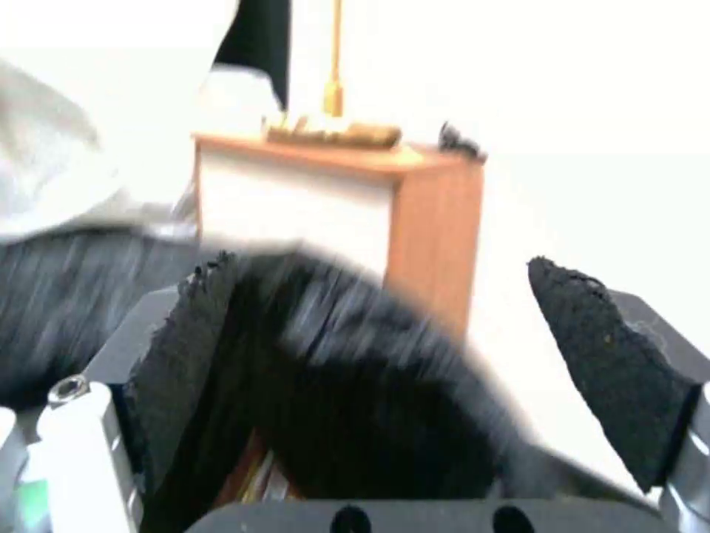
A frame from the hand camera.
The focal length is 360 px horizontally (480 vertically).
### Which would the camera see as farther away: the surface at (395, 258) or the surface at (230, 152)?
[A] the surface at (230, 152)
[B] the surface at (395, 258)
[A]

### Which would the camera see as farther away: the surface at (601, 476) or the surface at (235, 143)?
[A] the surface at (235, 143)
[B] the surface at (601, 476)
[B]

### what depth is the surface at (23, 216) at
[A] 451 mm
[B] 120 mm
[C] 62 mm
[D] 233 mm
[A]

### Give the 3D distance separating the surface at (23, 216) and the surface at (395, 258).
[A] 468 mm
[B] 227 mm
[A]

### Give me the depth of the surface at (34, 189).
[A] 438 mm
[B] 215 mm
[A]

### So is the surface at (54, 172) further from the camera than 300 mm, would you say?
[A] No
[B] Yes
[B]

